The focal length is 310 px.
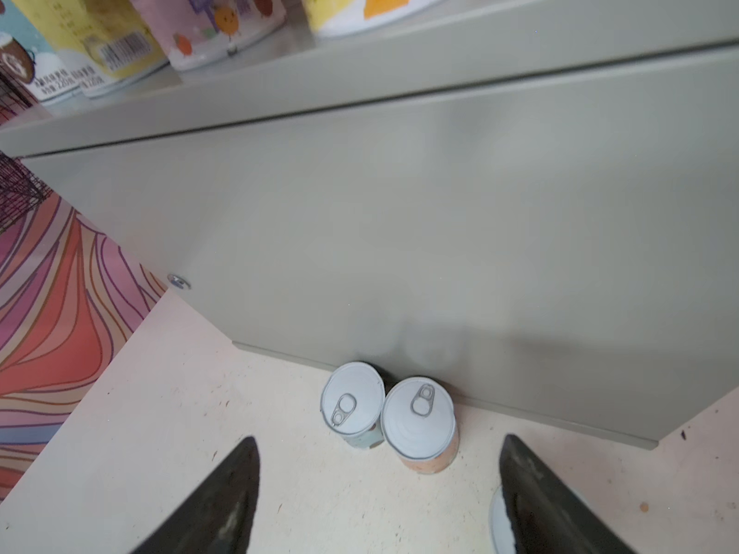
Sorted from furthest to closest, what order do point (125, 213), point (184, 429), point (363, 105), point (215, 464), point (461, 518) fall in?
point (184, 429) > point (215, 464) > point (461, 518) > point (125, 213) > point (363, 105)

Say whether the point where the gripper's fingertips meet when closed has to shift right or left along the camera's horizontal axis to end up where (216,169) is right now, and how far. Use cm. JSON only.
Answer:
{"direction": "left", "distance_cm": 9.4}

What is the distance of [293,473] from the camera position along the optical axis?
37.2 centimetres

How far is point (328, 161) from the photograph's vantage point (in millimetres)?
159

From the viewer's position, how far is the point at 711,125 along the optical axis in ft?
0.317

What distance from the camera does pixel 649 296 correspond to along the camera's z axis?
0.158m

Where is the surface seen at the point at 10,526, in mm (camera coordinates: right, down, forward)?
(-505, 329, 444)

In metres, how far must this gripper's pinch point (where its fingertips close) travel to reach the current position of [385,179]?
0.114

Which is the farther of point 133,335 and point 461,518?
point 133,335

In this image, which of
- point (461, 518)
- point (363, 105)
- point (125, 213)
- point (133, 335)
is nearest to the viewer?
point (363, 105)

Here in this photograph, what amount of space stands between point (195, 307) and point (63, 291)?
0.353m

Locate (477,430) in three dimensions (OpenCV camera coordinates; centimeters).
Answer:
(11.8, 15.8, 34.1)

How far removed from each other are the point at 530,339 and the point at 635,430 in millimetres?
159

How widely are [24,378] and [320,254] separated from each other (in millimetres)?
658

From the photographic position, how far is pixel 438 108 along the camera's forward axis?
0.394ft

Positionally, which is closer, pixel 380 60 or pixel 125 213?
pixel 380 60

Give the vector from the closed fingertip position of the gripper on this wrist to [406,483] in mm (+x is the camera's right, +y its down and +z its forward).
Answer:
(39, 156, 237)

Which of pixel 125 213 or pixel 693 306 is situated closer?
pixel 693 306

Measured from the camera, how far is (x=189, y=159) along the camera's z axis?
19.3 cm

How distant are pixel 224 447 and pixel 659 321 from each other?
18.58 inches

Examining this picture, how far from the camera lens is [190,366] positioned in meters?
0.523

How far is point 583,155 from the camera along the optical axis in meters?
0.116

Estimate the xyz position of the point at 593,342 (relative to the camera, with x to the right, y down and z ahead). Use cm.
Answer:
(14.6, 4.0, 20.1)

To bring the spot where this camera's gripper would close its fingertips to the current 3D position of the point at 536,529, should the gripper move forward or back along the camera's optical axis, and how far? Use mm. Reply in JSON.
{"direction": "back", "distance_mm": 19}

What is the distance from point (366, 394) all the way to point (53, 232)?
24.62 inches

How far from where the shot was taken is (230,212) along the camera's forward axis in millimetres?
224

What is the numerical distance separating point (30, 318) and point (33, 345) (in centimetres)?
4.4
